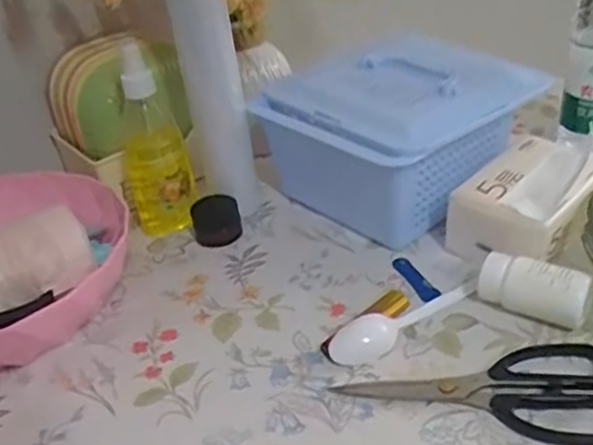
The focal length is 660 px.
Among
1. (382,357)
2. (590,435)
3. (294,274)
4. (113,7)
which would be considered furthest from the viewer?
(113,7)

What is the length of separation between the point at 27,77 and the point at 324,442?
0.615 m

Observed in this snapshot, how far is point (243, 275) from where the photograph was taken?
58.4cm

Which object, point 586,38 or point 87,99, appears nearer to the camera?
point 586,38

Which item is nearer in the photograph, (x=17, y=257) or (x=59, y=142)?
(x=17, y=257)

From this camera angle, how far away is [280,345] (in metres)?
0.505

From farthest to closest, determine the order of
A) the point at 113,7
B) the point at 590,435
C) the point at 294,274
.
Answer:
the point at 113,7, the point at 294,274, the point at 590,435

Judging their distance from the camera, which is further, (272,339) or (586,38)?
(586,38)

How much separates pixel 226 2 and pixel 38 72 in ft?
1.144

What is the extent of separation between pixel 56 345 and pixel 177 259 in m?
0.131

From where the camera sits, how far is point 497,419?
42.6cm

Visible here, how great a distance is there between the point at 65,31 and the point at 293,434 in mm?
492

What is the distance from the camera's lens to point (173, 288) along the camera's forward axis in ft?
1.902

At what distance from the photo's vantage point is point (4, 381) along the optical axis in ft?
1.670

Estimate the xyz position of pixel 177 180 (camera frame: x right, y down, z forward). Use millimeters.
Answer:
(-110, -39, 622)

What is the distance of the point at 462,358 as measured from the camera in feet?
1.557

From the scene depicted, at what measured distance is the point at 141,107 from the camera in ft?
1.908

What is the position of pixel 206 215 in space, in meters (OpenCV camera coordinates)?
(-0.085, -0.007, 0.636)

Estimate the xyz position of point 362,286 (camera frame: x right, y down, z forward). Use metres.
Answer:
(0.056, 0.054, 0.556)

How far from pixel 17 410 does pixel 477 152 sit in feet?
1.425

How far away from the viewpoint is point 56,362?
20.70 inches

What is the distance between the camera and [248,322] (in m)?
0.530

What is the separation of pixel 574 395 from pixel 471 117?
0.240 m
